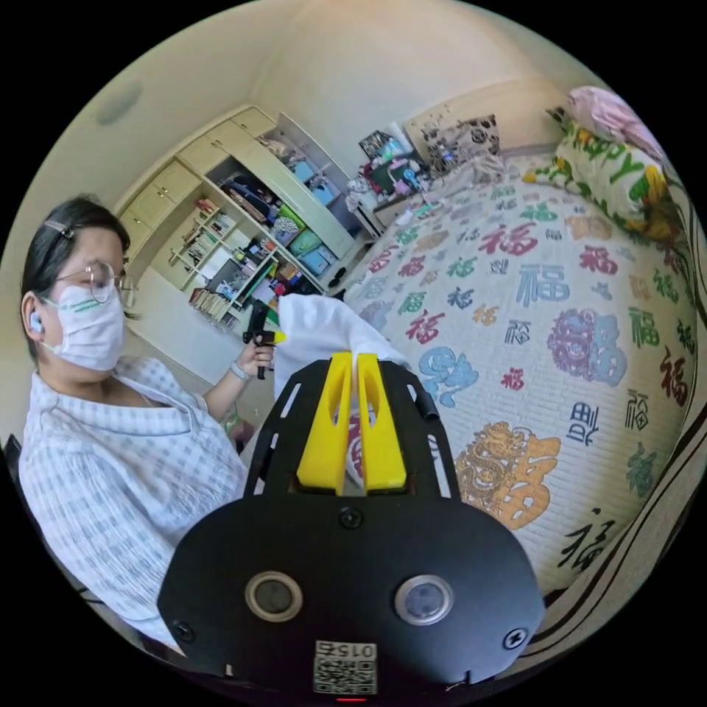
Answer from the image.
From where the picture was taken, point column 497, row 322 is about 0.455 m away.
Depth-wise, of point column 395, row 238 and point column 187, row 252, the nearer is point column 395, row 238.
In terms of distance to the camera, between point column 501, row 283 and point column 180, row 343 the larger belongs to point column 180, row 343.
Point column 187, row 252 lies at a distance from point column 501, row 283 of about 3.838 m.
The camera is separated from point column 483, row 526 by 0.039 m.
